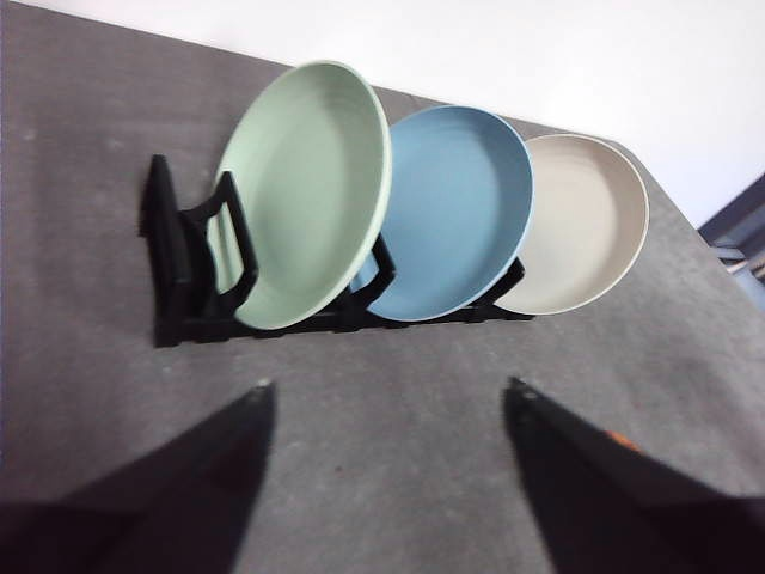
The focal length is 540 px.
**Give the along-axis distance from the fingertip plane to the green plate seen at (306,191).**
approx. 31.5 centimeters

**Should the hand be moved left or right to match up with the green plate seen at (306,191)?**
left

